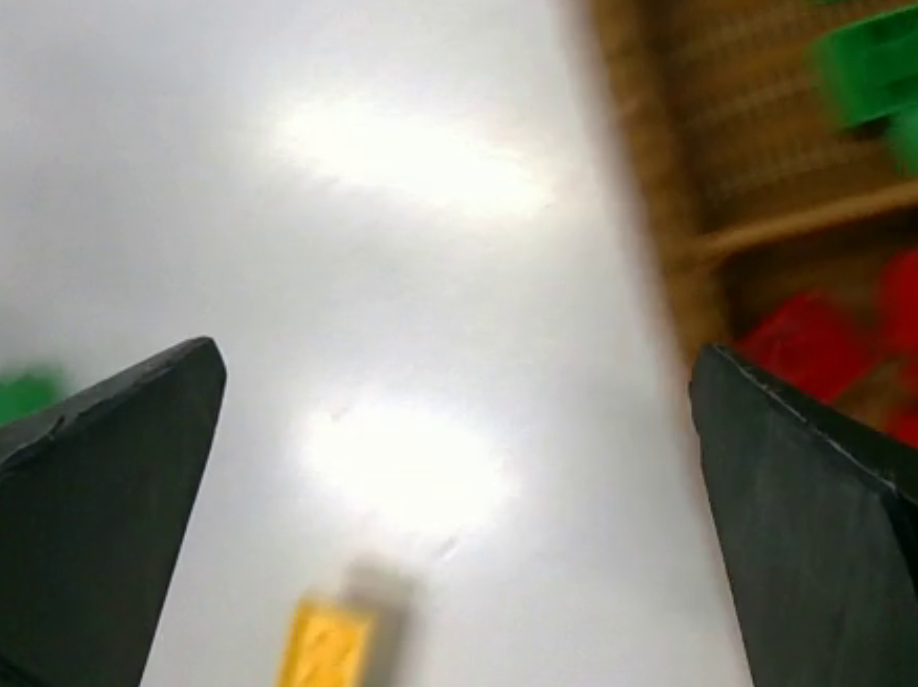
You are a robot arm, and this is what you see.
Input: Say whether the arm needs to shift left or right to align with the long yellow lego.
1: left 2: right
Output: 1: left
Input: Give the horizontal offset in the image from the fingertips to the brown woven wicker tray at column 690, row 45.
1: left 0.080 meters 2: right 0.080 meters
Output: 2: right 0.080 meters
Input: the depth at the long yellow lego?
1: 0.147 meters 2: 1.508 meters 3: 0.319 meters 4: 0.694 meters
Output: 3: 0.319 meters
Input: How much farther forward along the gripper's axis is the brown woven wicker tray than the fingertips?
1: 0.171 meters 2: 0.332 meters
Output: 1: 0.171 meters
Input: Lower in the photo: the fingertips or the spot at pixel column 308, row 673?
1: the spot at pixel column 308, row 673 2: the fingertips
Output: 1: the spot at pixel column 308, row 673
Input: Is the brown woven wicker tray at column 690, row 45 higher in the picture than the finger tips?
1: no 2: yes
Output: 2: yes
